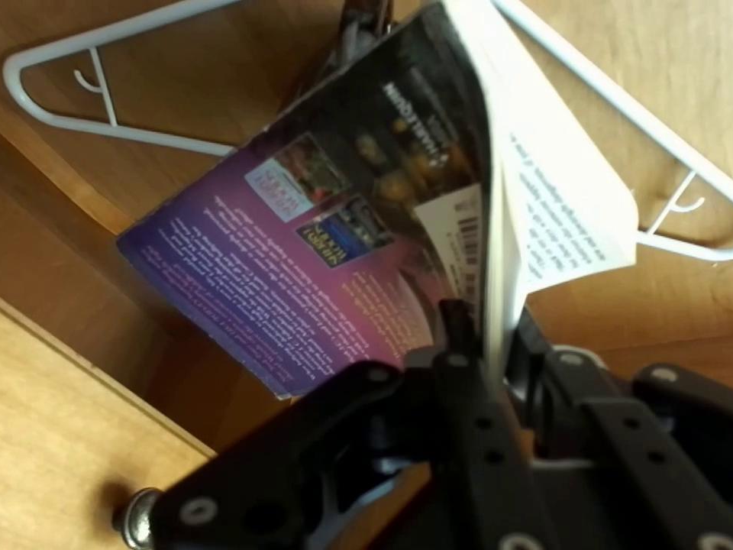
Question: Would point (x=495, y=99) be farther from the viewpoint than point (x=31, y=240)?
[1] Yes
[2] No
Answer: [2]

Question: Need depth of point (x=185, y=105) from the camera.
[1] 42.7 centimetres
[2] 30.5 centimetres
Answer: [2]

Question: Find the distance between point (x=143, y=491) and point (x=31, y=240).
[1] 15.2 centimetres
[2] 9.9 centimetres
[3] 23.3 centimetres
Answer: [3]

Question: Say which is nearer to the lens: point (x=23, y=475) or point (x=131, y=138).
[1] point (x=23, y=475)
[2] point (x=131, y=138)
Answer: [1]

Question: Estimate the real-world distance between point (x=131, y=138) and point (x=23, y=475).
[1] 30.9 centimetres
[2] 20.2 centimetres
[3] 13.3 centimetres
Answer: [2]

